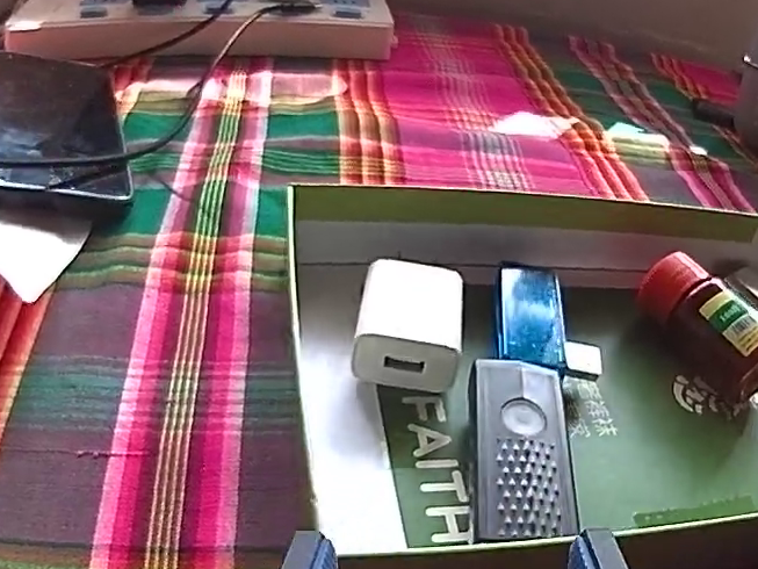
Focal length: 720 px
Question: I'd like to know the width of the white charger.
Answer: From the image, the width of the white charger is estimated at 1.3 inches.

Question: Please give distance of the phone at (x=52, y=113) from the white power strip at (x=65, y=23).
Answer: The straight-line distance between the phone at (x=52, y=113) and the white power strip at (x=65, y=23) is 5.2 inches.

